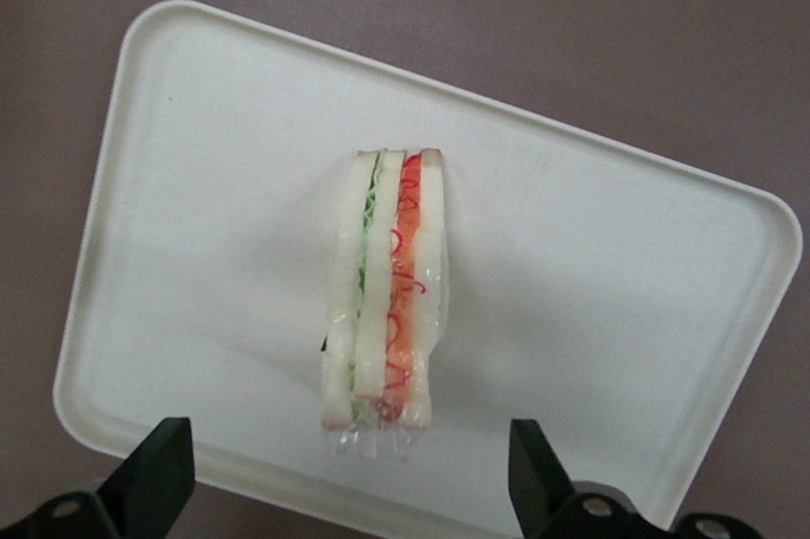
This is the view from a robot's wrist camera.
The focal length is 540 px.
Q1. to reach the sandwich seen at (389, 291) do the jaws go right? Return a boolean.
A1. true

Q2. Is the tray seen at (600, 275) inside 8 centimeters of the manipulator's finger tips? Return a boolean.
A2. false

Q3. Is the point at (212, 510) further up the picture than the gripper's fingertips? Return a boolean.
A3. False.

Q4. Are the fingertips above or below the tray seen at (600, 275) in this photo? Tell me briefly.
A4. The fingertips appear below the tray seen at (600, 275) in the photo.

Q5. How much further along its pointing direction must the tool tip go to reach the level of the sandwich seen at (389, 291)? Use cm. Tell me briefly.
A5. Close to 7.7 centimeters.

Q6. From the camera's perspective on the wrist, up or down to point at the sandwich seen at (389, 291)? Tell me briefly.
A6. Shift up, then it points at the sandwich seen at (389, 291).

